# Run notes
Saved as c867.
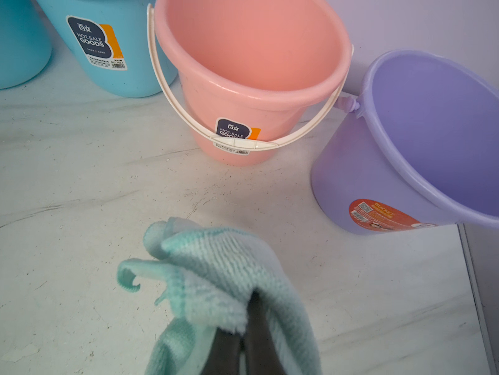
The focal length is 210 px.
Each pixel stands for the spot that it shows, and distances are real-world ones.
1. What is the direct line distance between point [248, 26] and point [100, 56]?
I get 21.5 centimeters.
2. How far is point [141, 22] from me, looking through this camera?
The camera is 25.7 centimeters from point [141, 22].
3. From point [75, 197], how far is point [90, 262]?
That's roughly 9.5 centimeters.
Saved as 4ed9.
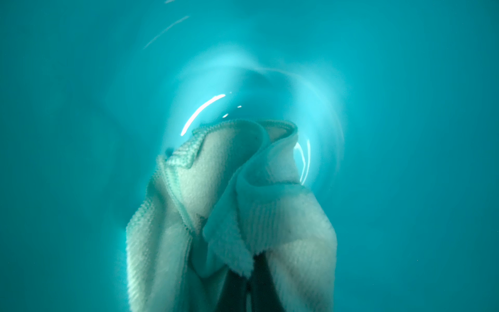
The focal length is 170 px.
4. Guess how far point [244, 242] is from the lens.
7.9 centimeters.
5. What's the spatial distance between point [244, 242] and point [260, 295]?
approx 2.0 centimeters
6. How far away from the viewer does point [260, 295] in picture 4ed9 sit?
Around 6.1 centimeters.
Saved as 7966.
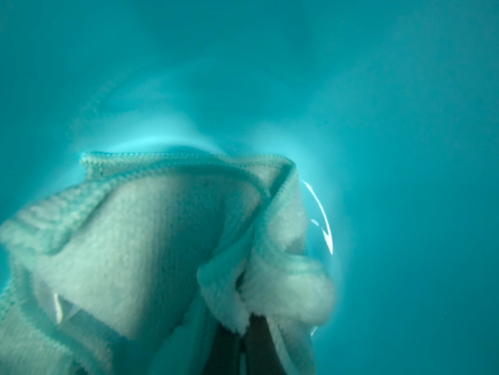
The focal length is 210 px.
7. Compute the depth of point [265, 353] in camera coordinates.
I'd say 6.3 centimeters.
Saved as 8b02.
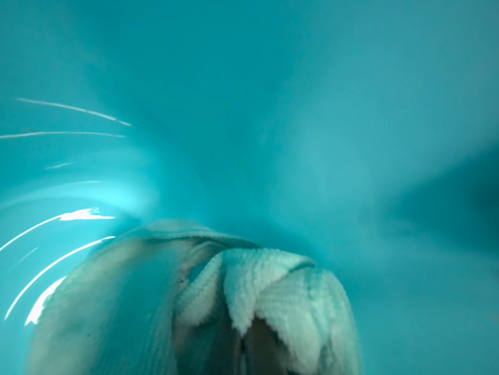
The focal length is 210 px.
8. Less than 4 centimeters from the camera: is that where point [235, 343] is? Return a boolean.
False
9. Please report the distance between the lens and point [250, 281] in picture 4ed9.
Estimated at 6.9 centimeters.
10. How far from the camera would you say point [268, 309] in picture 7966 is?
8.3 centimeters or so.
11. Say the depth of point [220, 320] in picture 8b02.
7.6 centimeters, roughly.
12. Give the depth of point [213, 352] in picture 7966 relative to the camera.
Depth: 6.3 centimeters.
